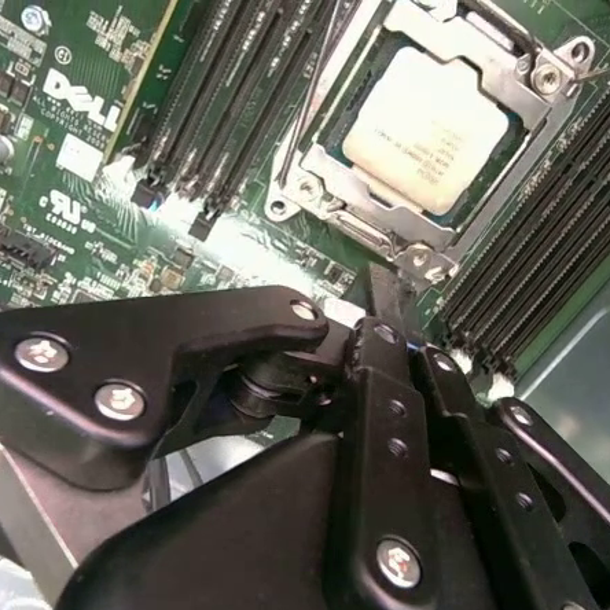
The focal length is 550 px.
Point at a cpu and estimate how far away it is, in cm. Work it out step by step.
Pixel: (426, 131)
Opposite edges: (388, 186), (469, 66)
Apparent size = √((469 - 388)² + (186 - 66)²) = 145 px
Real size ≈ 4.4 cm
Distance = focal length · real size / apparent size = 550 · 4.4 / 145 = 16.7 cm
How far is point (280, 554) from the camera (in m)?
0.06
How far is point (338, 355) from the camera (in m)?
0.12
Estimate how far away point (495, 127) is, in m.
0.18
